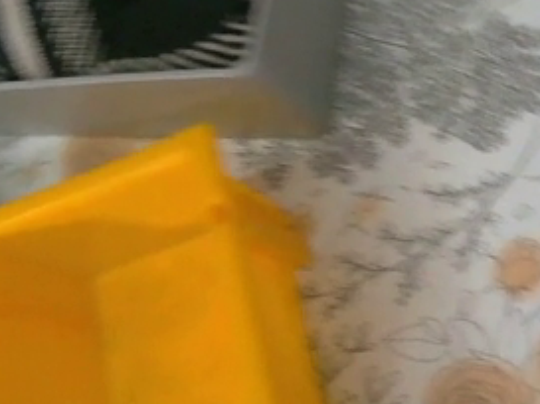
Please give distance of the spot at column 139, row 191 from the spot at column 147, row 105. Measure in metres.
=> about 0.05 m
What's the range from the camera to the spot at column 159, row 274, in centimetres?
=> about 35 cm
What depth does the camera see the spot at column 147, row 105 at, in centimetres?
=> about 32 cm
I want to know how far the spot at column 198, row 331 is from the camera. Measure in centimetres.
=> about 34 cm
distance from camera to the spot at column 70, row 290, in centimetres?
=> about 35 cm
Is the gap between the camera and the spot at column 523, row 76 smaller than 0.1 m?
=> no
